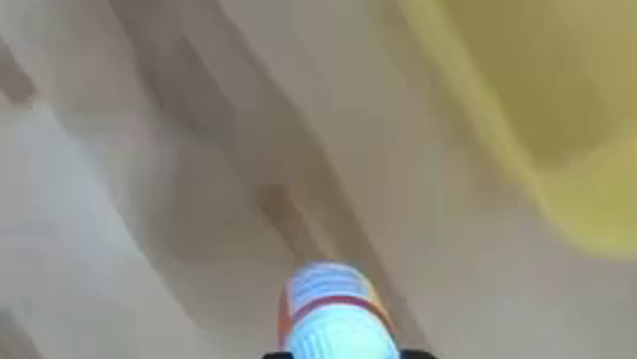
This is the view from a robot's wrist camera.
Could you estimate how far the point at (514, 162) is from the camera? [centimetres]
21.7 cm
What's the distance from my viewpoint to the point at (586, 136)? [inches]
8.6 in
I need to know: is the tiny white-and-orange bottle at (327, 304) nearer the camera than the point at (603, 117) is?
yes
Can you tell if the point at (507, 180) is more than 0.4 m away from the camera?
no
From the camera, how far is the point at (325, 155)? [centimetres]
21.6 cm
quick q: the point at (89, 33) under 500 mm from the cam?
yes
